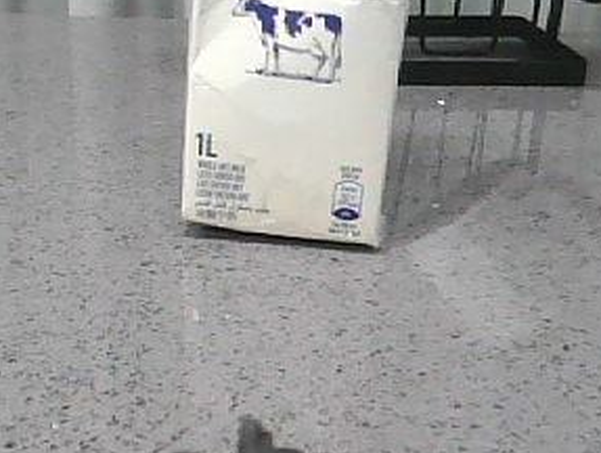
Q: Of pixel (x=524, y=66) and pixel (x=480, y=13), which sits deeper in the scene? Use a full sentence.
A: Of pixel (x=524, y=66) and pixel (x=480, y=13), the one sitting further away is pixel (x=480, y=13).
Q: How far back from the lens is pixel (x=298, y=238)? Use a full sentence.
A: The depth of pixel (x=298, y=238) is 15.2 inches.
Q: Compare the depth of pixel (x=568, y=108) and pixel (x=275, y=137); which is closer to the camera? Use a full sentence.
A: Of the two, pixel (x=568, y=108) and pixel (x=275, y=137), the one nearest the camera is pixel (x=275, y=137).
Q: how far away is pixel (x=325, y=11) from the camera in this shot
Use a full sentence.
A: In this image, the depth of pixel (x=325, y=11) is roughly 13.5 inches.
Q: Next, the distance between pixel (x=298, y=238) and pixel (x=568, y=108). Use a full sentence.
A: The straight-line distance between pixel (x=298, y=238) and pixel (x=568, y=108) is 9.5 inches.
Q: Depth reading at pixel (x=229, y=101)? Use a full sentence.
A: In this image, the depth of pixel (x=229, y=101) is roughly 14.1 inches.
Q: how far is it pixel (x=275, y=137) to pixel (x=229, y=101)
Use a full sentence.
A: The segment joining pixel (x=275, y=137) and pixel (x=229, y=101) has a length of 0.8 inches.
